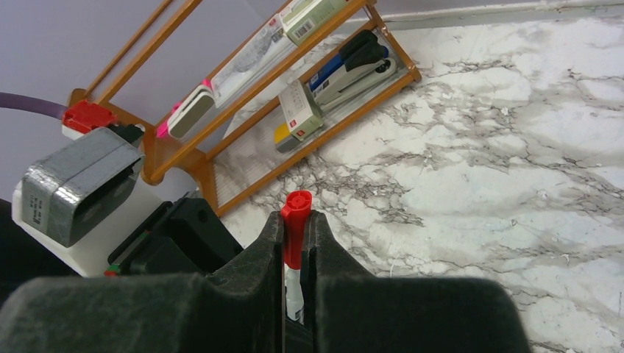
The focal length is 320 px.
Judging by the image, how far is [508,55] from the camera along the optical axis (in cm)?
44.4

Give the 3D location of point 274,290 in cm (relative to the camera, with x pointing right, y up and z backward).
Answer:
(-0.9, -2.5, -7.2)

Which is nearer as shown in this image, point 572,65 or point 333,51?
point 572,65

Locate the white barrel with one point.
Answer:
(293,295)

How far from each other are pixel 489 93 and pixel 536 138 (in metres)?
0.094

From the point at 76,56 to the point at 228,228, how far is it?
429 mm

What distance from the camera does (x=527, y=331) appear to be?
12.69 inches

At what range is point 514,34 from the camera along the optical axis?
452 mm

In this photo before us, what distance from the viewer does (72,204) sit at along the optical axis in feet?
0.397

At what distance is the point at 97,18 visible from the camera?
23.42 inches

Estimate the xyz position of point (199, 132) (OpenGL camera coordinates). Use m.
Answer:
(-0.198, 0.079, -0.546)

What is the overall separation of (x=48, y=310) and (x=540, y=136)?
46.7 cm

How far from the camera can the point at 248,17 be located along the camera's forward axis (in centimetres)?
81.1

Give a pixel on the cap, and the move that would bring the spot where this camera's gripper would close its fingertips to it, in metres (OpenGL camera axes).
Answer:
(296, 209), offset (0.000, 0.005, 0.016)

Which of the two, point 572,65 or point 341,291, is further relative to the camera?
point 572,65

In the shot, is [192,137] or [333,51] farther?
[333,51]

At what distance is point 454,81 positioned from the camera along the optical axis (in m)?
0.479

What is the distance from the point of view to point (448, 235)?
1.318 feet

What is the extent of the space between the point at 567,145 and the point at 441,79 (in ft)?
0.647
